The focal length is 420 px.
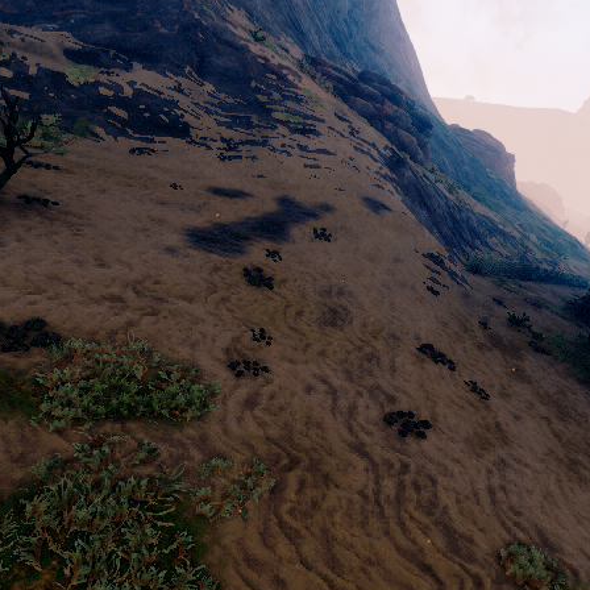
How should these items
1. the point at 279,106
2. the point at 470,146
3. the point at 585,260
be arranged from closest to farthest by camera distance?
the point at 279,106 → the point at 585,260 → the point at 470,146

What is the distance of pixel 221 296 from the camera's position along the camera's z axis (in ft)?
24.5

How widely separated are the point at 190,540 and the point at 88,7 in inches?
1009

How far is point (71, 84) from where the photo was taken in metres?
16.4

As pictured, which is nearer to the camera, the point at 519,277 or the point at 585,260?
the point at 519,277

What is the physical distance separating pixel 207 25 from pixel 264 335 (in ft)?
70.8

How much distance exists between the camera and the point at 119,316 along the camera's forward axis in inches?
225

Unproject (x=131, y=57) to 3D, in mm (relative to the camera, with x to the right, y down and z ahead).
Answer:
(-7073, -10302, 19942)

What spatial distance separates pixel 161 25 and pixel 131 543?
24.2m

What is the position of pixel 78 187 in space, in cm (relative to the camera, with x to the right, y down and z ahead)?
(-510, -250, 1068)

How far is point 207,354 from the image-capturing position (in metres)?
5.54

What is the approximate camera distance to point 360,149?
20314 mm

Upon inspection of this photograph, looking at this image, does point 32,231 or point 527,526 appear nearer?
point 527,526

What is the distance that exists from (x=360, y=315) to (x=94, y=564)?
6770mm

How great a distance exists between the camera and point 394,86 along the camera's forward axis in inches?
1539

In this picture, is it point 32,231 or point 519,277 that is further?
point 519,277

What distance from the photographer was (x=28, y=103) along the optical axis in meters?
15.3

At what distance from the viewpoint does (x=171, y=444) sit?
3.92m

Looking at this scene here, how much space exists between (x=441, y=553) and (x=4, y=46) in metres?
21.1

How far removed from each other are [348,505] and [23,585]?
2.54 meters

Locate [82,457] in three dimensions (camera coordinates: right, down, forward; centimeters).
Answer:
(-168, 130, 339)

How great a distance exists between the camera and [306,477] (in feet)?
13.2

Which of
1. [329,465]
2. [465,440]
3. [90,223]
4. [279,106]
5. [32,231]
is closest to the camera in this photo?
[329,465]
